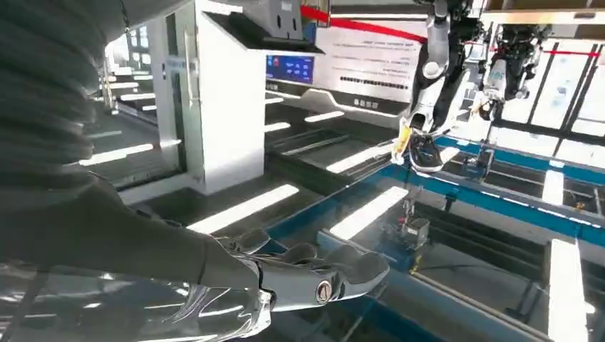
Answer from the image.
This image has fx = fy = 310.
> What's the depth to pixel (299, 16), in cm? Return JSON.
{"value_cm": 134.0}
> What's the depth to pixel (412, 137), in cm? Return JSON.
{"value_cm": 196.3}
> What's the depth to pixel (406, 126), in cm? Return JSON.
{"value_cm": 176.4}
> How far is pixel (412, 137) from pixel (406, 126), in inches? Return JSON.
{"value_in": 9.0}
